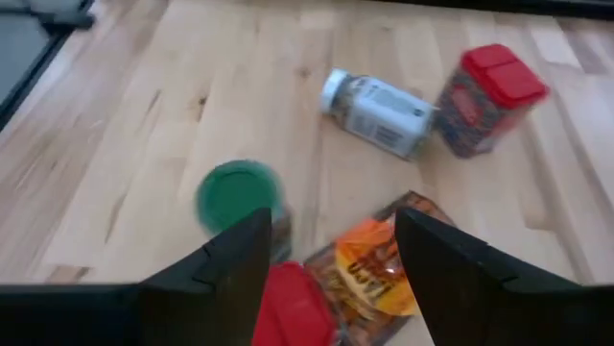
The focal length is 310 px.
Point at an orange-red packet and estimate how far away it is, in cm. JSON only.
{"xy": [355, 267], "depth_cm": 24.1}
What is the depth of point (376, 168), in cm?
29.5
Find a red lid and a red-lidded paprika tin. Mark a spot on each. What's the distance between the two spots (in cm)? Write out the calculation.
Red lid: at (510, 83), depth ≈ 24.2 cm
Red-lidded paprika tin: at (493, 90), depth ≈ 24.3 cm
Gap in the image plane ≈ 1.4 cm
Depth gap = 24.3 - 24.2 = 0.1 cm
Straight-line distance = √(gap in the image plane² + depth gap²) = √(1.4² + 0.1²) = 1.4 cm
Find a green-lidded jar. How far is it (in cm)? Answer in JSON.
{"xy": [240, 188], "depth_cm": 15.9}
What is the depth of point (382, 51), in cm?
38.0
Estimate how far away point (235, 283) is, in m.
0.068
